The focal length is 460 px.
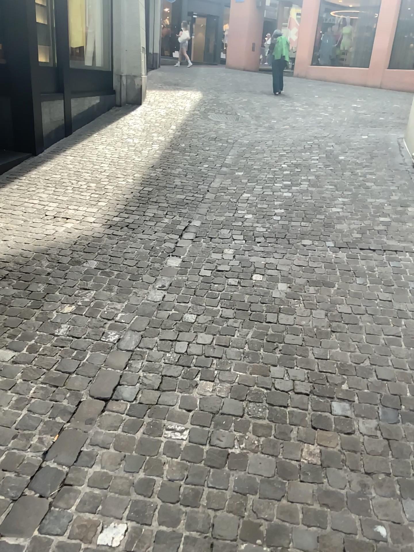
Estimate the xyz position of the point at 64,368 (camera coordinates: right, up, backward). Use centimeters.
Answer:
(-73, -51, -238)

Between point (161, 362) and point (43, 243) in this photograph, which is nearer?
point (161, 362)

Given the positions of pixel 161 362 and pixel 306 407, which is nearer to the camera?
pixel 306 407

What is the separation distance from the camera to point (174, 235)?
3951 millimetres

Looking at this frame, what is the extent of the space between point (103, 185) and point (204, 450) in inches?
142

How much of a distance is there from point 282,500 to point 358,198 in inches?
144

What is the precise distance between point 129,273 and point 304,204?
2.14 metres

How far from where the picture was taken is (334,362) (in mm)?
2482

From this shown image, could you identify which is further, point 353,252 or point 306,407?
point 353,252

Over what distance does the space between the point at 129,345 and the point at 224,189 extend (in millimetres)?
2784

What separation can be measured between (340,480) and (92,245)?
8.46ft

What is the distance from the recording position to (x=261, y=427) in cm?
206

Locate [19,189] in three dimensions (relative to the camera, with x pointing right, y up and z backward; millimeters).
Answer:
(-1925, 827, -4719)

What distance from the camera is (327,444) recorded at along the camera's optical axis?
6.50 ft

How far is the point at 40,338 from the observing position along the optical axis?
2.59 meters

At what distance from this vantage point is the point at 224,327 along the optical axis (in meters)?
2.77

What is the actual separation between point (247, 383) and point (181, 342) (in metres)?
0.50

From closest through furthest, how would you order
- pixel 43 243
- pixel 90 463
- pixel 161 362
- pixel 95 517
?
1. pixel 95 517
2. pixel 90 463
3. pixel 161 362
4. pixel 43 243

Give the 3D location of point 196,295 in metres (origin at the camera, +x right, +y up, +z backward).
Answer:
(-0.07, -0.17, -3.09)

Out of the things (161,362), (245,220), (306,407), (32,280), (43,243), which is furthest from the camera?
(245,220)

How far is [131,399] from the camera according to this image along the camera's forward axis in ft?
7.24

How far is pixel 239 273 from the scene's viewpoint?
3373mm

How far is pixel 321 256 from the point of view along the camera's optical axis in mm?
3633
